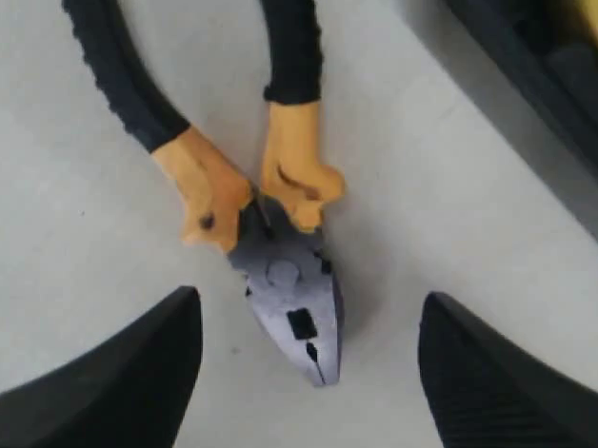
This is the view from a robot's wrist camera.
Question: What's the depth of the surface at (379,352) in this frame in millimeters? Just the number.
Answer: 149

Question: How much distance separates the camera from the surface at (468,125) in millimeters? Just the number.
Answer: 121

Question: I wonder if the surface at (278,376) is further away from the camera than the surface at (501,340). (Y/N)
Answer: Y

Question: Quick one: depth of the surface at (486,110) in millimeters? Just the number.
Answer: 119

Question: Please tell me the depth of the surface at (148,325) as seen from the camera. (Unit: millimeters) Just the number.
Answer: 94

